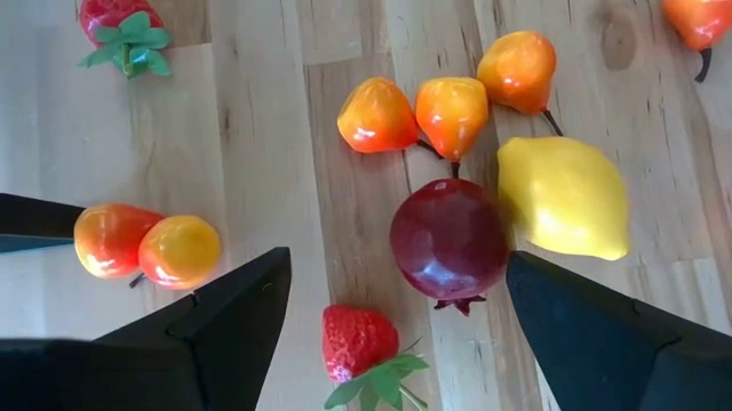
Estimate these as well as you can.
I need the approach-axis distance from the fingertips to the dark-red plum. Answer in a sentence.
The forward offset of the dark-red plum from the gripper's fingertips along the gripper's axis is 2.2 cm.
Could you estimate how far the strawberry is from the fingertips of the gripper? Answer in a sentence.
The gap from the gripper tips to the strawberry is around 5.1 cm.
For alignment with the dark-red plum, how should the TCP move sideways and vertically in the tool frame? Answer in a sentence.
Along its own axes, the gripper should go toward the dark-red plum by 1.8 cm to the right and 0.1 cm up.
